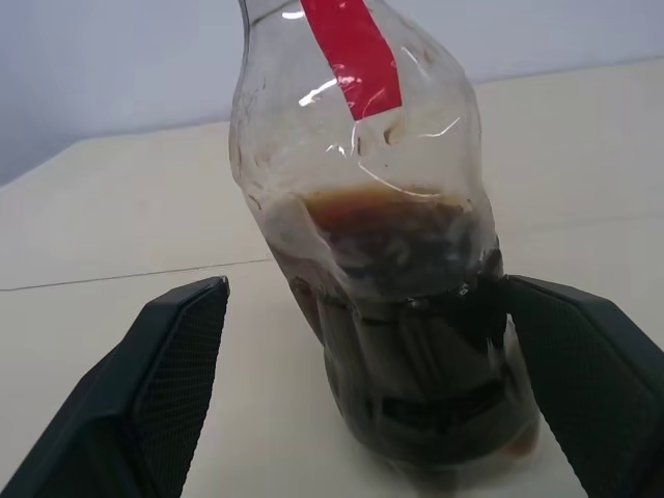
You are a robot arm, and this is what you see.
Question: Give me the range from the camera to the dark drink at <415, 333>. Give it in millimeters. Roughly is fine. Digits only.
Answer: 91

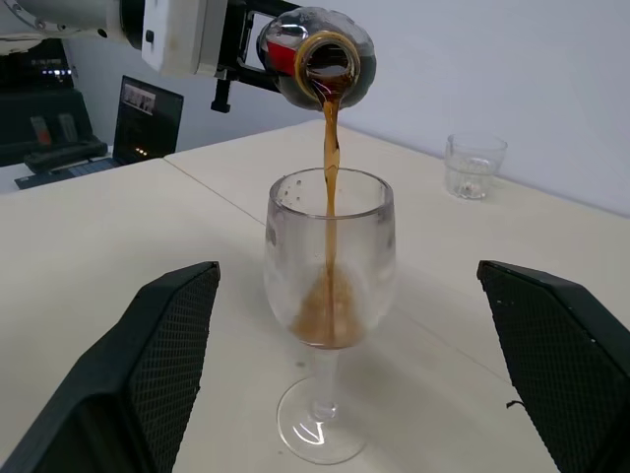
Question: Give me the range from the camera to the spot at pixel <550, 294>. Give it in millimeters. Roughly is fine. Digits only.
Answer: 74

